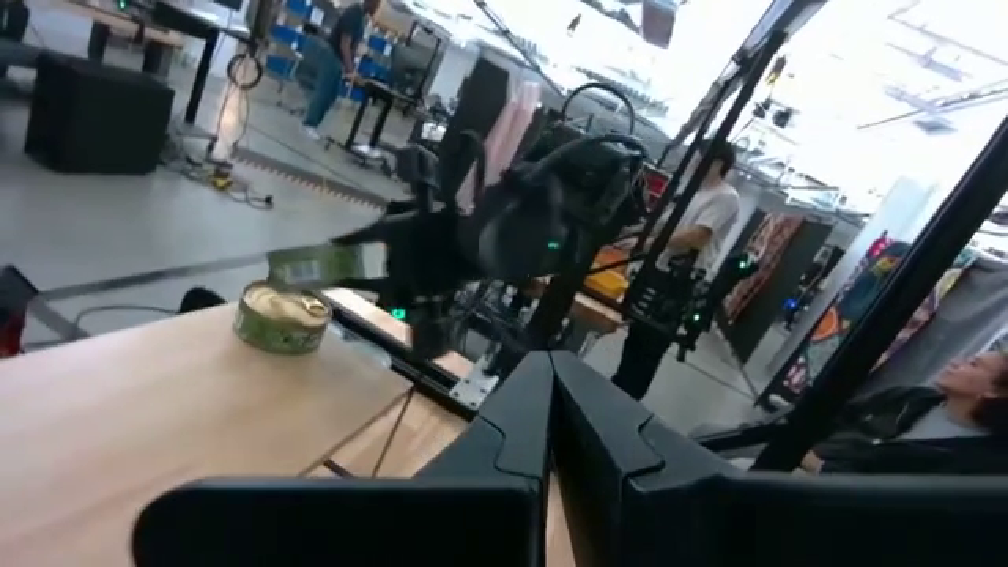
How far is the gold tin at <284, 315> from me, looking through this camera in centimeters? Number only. 46.6
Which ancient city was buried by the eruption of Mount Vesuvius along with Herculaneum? Pompeii
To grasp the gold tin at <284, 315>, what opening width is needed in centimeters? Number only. 7.8
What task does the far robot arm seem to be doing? Stacking or moving tins
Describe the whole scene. A wooden work surface with tins on it sits in a bright, busy workshop, with a black gripper in the foreground and another black robot arm reaching over the surface. Several people are around the room, along with black metal frames, cables and equipment. The view is tilted, and hanging fabrics can be seen on the right.
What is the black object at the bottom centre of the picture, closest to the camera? A robot gripper
